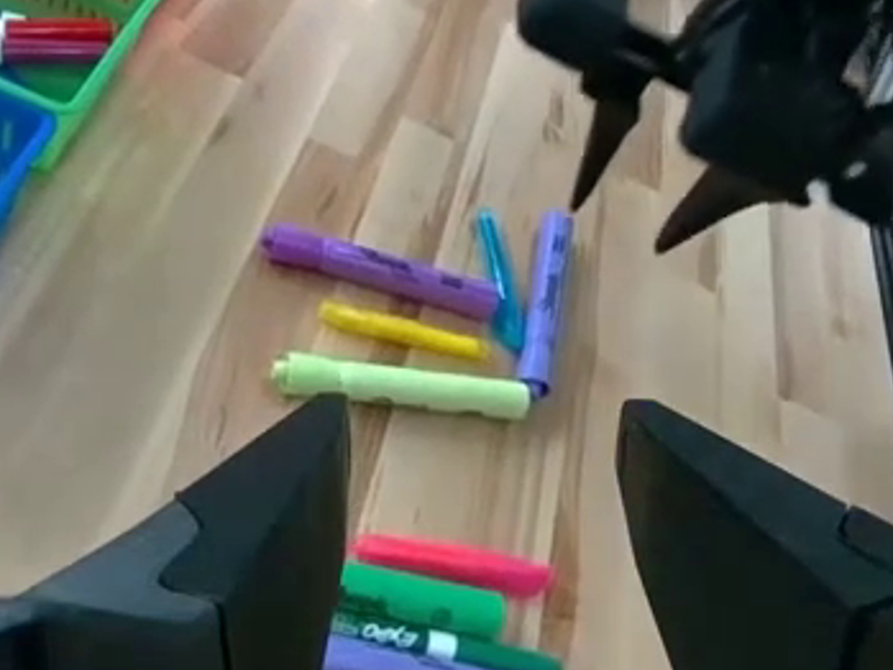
**If pixels are streamed from the bottom row upward, does the teal marker at x=497, y=259 arrive after the thick purple plastic marker at x=536, y=364?**
yes

**If this image loads line by line from the top down, which of the thick purple plastic marker at x=536, y=364 or the teal marker at x=497, y=259 appears on screen first?**
the teal marker

